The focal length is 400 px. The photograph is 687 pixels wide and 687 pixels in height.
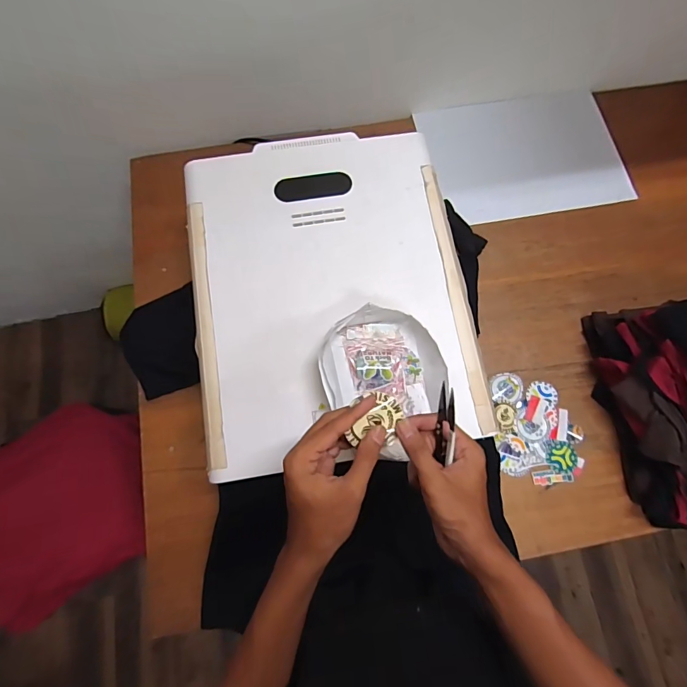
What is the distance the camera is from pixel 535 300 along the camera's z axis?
0.788 metres

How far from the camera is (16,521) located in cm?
83.7

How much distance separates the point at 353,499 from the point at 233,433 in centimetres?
24.9

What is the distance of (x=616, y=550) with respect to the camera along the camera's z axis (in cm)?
135.8

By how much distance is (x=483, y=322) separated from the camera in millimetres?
772

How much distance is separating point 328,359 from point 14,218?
1.534 meters

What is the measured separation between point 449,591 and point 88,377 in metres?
1.572

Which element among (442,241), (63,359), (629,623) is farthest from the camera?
(63,359)

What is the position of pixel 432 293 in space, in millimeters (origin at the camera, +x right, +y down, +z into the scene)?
(134, -75, 606)

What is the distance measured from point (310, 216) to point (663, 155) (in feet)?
2.598

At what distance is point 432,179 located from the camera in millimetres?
646

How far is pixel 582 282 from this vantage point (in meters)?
0.797

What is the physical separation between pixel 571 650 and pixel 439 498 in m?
0.161

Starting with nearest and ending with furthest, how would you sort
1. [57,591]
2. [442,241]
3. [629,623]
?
[442,241] < [57,591] < [629,623]

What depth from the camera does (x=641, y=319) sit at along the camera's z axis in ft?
2.148

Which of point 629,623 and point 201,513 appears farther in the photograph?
point 629,623

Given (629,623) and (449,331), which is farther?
(629,623)

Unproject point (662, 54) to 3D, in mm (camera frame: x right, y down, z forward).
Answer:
(667, -604, 846)

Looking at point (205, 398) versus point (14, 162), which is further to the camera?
point (14, 162)

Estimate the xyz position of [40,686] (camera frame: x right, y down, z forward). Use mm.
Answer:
(-939, 1062, 1253)

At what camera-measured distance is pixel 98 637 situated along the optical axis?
4.319 ft

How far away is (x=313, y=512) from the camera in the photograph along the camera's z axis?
0.353m

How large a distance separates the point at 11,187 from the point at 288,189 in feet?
4.429
